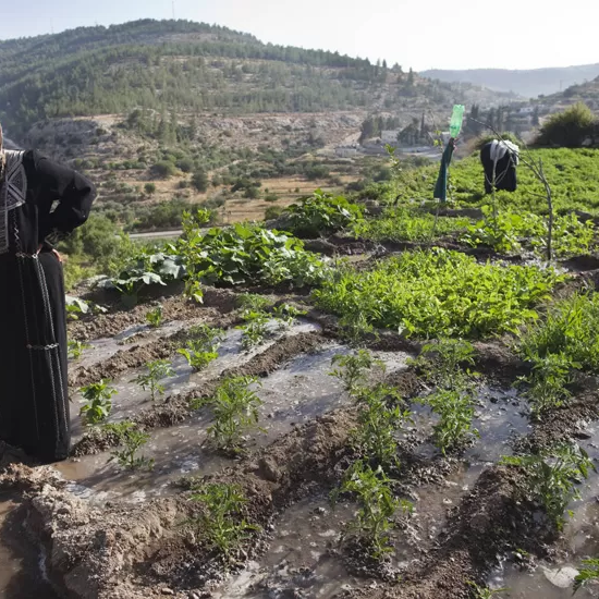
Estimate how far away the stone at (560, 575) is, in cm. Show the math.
Opposite edges: (543, 574), (579, 572)
True span ~ 12.4 cm
Span in the image = sqrt((579 - 543)**2 + (574 - 572)**2) = 36 px
Focal length ~ 580 px
Depth = focal length * true span / span in the image = 580 * 12.4 / 36 = 199.8 cm
